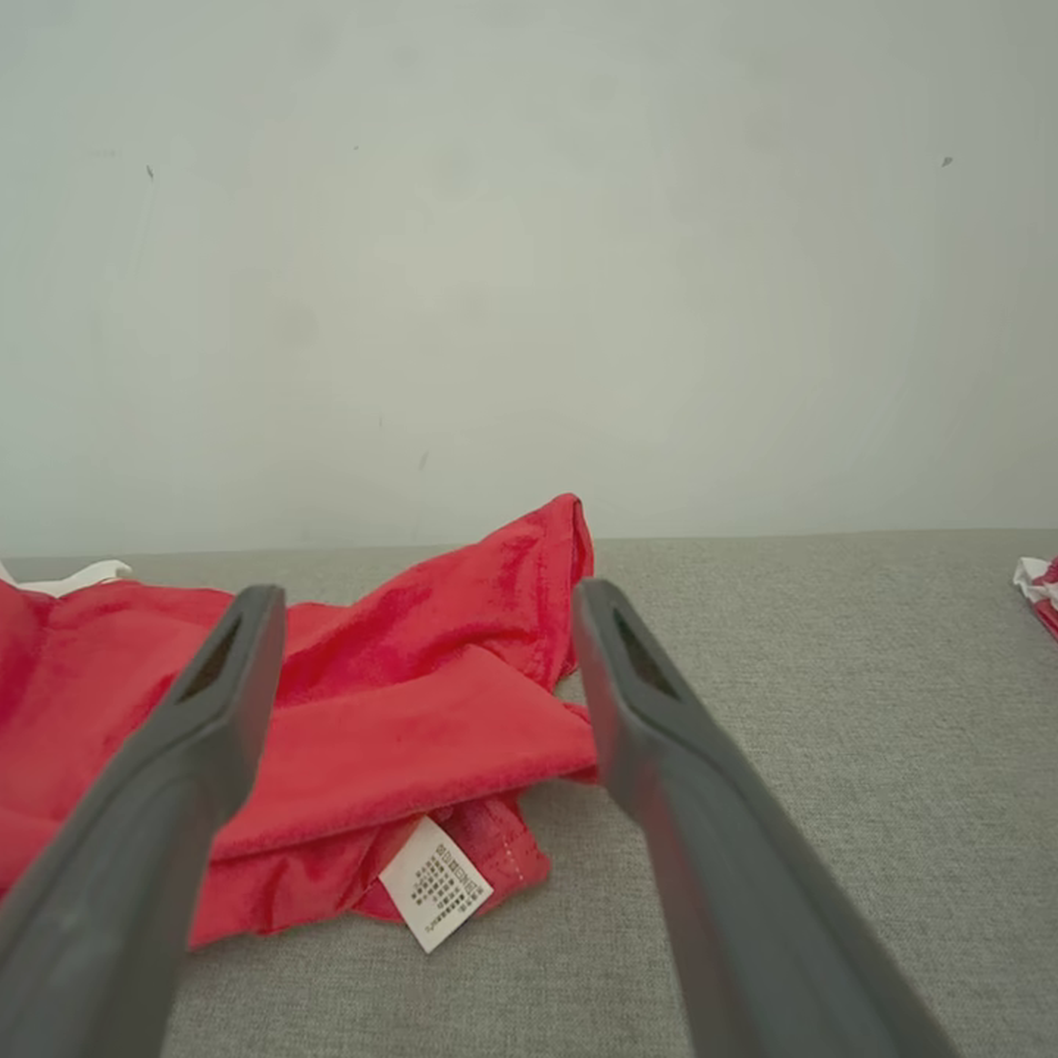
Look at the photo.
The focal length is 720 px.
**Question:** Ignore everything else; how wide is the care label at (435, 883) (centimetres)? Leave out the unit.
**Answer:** 2.9

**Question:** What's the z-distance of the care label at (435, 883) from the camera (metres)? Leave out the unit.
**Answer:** 0.216

